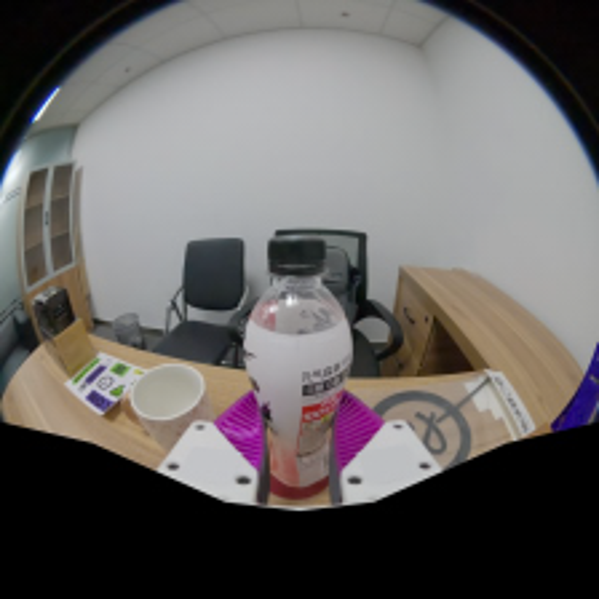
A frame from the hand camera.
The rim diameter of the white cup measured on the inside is 0.083 metres.
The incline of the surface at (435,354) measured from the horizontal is 89°.
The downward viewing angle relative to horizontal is 22°.
